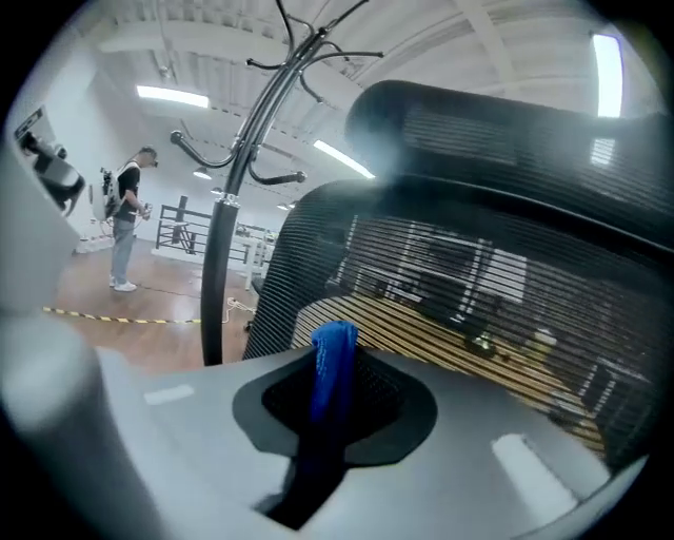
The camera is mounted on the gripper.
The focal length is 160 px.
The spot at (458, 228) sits 0.095 m from the camera.
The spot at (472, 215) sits 0.090 m from the camera.
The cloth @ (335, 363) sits 0.086 m from the camera.
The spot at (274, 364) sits 0.064 m from the camera.
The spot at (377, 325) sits 0.111 m from the camera.
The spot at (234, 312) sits 1.539 m from the camera.
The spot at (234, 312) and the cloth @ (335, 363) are 1.920 m apart.
